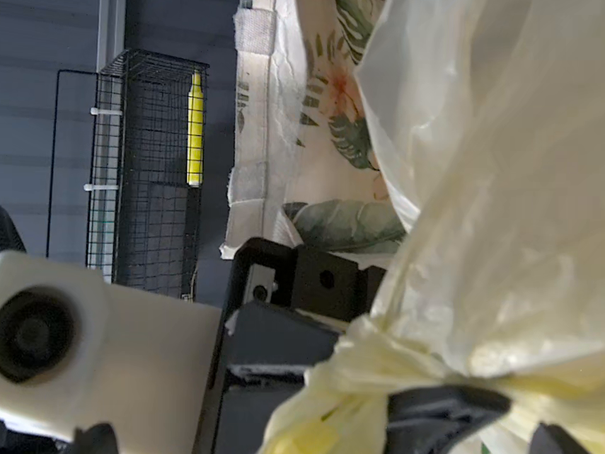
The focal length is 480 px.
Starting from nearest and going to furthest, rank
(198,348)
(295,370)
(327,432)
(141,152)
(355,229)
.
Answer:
(327,432), (295,370), (198,348), (355,229), (141,152)

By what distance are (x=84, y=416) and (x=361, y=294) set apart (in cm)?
9.9

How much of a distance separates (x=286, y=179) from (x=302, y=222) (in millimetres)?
24

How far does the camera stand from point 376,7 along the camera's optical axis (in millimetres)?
284

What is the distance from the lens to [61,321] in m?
0.130

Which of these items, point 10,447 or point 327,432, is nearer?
point 327,432

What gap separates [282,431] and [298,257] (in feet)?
0.278

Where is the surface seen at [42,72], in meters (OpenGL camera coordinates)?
(-0.324, 0.183, -0.601)

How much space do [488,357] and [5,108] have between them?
65.8 centimetres

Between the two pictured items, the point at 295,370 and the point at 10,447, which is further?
the point at 10,447

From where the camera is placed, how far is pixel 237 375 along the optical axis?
0.150 metres

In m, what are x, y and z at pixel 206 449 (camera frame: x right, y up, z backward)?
(-0.028, -0.060, -0.148)

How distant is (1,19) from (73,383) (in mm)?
610

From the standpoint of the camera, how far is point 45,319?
0.420ft

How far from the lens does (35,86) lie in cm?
60.0

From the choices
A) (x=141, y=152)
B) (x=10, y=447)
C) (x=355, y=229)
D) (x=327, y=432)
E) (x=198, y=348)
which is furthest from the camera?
(x=141, y=152)

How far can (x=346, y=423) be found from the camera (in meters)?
0.104

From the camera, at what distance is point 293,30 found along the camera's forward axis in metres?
0.253

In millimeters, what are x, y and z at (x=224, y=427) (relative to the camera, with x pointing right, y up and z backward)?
(-22, -53, -143)

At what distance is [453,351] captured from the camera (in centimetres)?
9.7

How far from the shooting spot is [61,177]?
0.617m

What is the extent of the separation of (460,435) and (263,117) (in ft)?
1.226

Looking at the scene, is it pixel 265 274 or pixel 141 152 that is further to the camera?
pixel 141 152
